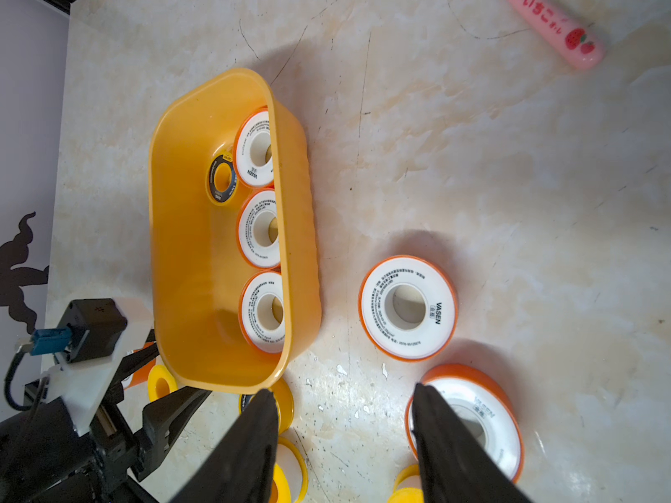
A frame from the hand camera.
How far left/right must the TCP travel to sit in line with the roll near (406, 299)?
A: 0.048 m left
B: 0.048 m right
=> B: 0.048 m right
